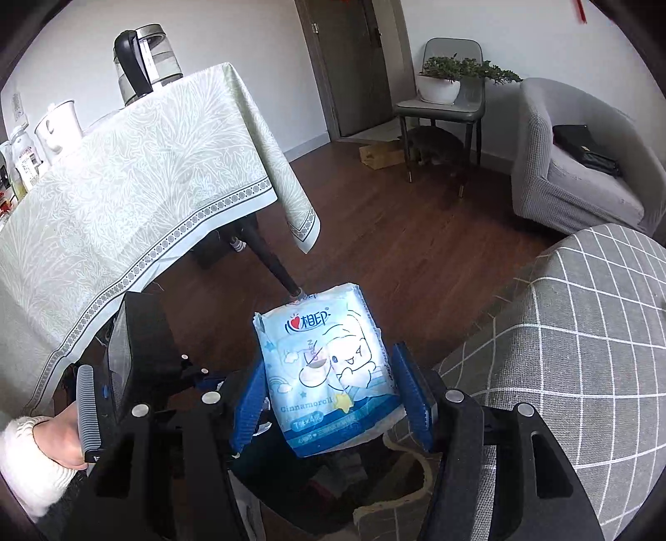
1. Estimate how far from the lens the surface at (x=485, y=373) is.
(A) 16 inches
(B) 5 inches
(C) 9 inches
(B)
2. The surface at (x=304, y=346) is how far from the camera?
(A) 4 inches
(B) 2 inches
(A)
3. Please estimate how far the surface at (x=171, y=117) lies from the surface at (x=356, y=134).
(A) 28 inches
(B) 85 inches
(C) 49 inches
(B)
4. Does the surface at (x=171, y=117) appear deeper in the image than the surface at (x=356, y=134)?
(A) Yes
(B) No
(B)
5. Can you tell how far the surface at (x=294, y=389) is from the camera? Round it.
4 inches.
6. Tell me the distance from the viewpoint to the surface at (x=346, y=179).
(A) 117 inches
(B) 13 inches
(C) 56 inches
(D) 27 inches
(C)
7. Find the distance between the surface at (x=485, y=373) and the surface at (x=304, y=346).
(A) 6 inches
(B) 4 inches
(B)
